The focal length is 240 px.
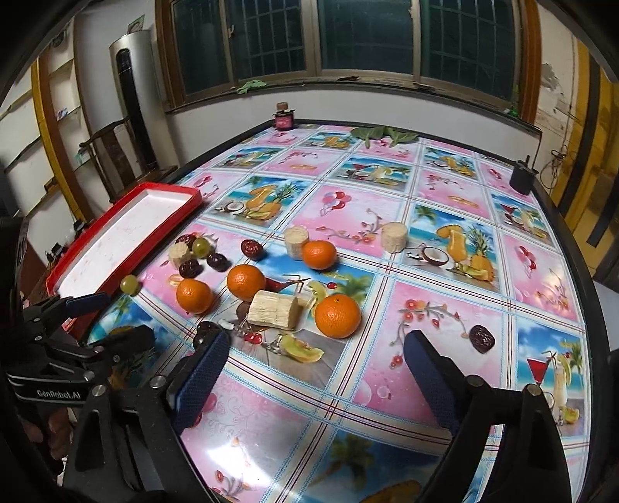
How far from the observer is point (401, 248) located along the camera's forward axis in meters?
0.252

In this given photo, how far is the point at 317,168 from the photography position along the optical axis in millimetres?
415

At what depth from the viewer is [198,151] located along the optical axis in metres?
1.749

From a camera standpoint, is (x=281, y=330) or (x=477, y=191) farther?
(x=477, y=191)

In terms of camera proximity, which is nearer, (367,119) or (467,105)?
(467,105)

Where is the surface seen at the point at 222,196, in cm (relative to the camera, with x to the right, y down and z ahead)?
(-16.0, -11.9, 37.4)

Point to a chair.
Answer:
(112,155)

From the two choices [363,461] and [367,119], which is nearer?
[363,461]

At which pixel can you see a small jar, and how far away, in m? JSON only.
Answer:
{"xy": [285, 119], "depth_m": 0.607}

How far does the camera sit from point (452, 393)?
63 millimetres

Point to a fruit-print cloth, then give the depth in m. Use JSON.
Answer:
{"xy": [445, 194], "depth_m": 0.340}

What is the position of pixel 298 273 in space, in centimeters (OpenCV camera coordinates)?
(-1.8, 0.7, 24.6)

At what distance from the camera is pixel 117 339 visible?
10.5cm

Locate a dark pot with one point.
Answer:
(522,179)

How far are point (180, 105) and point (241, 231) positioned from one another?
2135mm

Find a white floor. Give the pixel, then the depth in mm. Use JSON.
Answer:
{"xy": [122, 235], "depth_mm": 314}

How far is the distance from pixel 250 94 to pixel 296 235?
1.583 metres

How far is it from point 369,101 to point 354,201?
1.161 metres

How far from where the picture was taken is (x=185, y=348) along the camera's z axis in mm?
187

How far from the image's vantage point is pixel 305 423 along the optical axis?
0.470 ft

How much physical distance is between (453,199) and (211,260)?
0.361m

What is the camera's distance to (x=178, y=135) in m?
1.671
